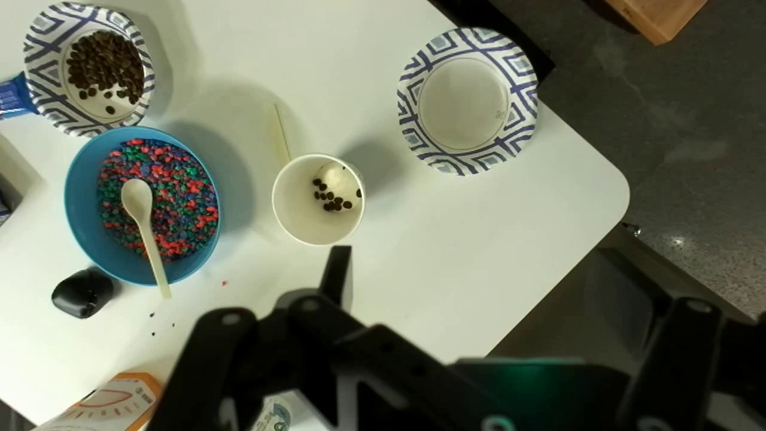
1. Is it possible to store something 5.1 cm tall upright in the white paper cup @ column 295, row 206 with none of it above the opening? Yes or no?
Yes.
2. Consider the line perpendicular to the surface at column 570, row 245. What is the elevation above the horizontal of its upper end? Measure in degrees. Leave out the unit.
90
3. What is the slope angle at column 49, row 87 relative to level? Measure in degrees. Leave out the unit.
58
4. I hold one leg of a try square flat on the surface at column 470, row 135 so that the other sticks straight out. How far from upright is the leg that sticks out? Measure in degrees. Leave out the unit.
5
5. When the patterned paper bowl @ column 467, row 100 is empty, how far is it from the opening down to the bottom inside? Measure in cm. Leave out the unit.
3.6
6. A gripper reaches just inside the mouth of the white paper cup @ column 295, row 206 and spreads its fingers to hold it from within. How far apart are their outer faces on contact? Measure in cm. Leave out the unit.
7.8
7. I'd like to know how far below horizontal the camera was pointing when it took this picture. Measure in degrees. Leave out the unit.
77
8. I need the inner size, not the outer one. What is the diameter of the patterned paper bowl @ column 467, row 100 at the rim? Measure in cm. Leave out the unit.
13.4
